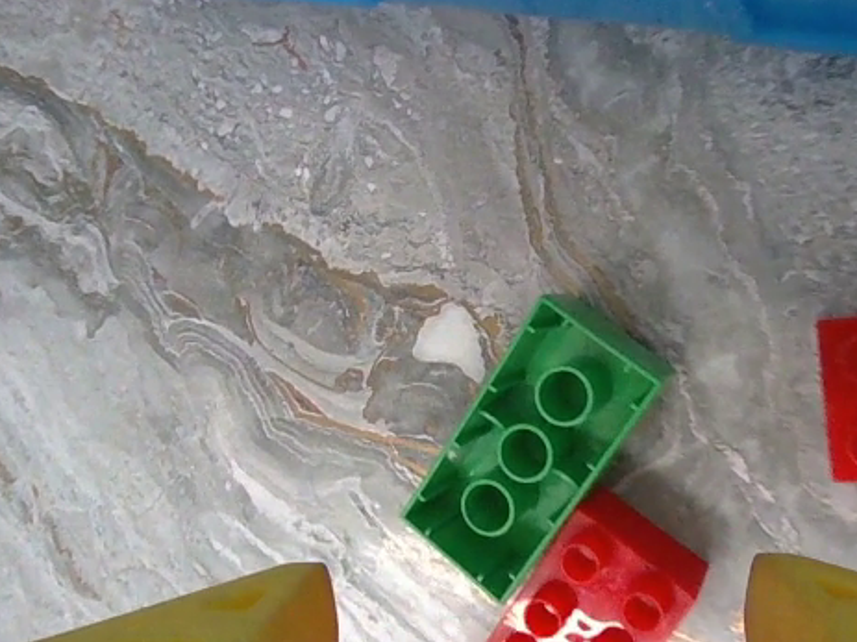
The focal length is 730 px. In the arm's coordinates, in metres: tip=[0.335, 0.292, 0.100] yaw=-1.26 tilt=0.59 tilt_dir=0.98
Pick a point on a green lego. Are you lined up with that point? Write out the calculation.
Green lego: at (574, 383)
Where the gripper would land: (672, 472)
Error right in the image ≈ -0.018 m
Error up in the image ≈ 0.023 m
Image right, in the arm's axes = (cos(yaw), sin(yaw)) = (cos(-1.26), sin(-1.26)) = (0.306, -0.952)
Image up, in the arm's axes = (-sin(yaw), cos(yaw)) = (0.952, 0.306)
Move = error right × image right + error up × image up = -0.018 × (0.306, -0.952) + 0.023 × (0.952, 0.306) = (0.016, 0.024) m
Target = tip + move = (0.335, 0.292) + (0.016, 0.024) = (0.351, 0.316) m
Distance to move = √(0.016² + 0.024²) = 0.029 m
Lined up (within 0.02 m)? 0.029 ≥ 0.02, so no
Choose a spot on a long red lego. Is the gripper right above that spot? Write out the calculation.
Long red lego: at (615, 583)
Where the gripper would land: (672, 472)
Error right in the image ≈ -0.009 m
Error up in the image ≈ -0.020 m
Image right, in the arm's axes = (cos(yaw), sin(yaw)) = (cos(-1.26), sin(-1.26)) = (0.306, -0.952)
Image up, in the arm's axes = (-sin(yaw), cos(yaw)) = (0.952, 0.306)
Move = error right × image right + error up × image up = -0.009 × (0.306, -0.952) + (-0.020) × (0.952, 0.306) = (-0.022, 0.002) m
Target = tip + move = (0.335, 0.292) + (-0.022, 0.002) = (0.313, 0.294) m
Distance to move = √((-0.022)² + 0.002²) = 0.022 m
Lined up (within 0.02 m)? 0.022 ≥ 0.02, so no
